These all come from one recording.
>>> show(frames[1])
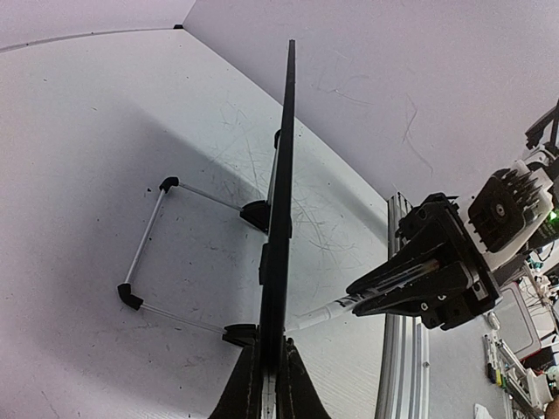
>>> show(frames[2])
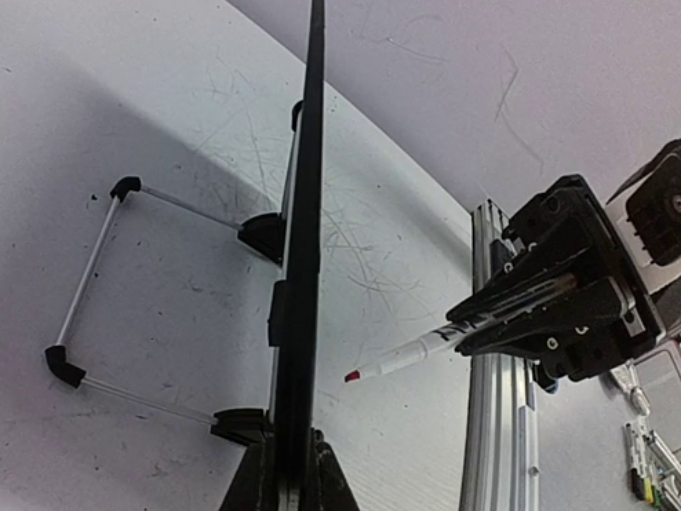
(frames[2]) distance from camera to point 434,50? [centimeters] It's about 65.1cm away.
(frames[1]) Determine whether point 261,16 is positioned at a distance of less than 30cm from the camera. nope
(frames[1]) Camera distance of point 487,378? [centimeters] Somewhere near 50.1cm.
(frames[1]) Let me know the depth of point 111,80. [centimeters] Estimated at 38.2cm.
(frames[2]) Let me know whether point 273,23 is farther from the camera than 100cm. nope
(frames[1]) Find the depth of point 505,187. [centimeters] The camera is 12.6cm from point 505,187.
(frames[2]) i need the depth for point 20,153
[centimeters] Roughly 26.6cm from the viewpoint.
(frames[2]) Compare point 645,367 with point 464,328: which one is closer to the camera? Going with point 464,328.
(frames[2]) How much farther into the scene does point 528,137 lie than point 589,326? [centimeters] 48.6cm.
